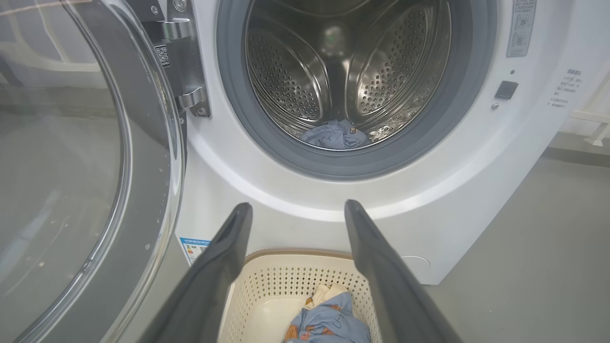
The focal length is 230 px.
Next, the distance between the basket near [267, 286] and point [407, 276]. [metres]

0.487

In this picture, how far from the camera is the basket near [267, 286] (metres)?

0.485

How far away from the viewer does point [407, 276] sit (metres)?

0.065

